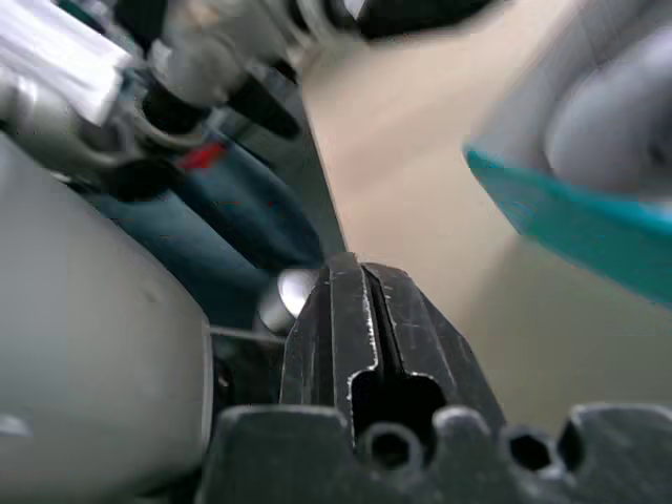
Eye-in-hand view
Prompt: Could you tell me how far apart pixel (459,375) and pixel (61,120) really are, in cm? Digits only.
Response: 36.2

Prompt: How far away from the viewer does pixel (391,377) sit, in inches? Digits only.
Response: 2.4

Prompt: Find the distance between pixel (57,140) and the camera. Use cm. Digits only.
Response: 31.8

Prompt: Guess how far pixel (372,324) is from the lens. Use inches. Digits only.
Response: 2.6

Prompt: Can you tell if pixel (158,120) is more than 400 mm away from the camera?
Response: nope

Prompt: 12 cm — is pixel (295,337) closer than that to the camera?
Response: yep

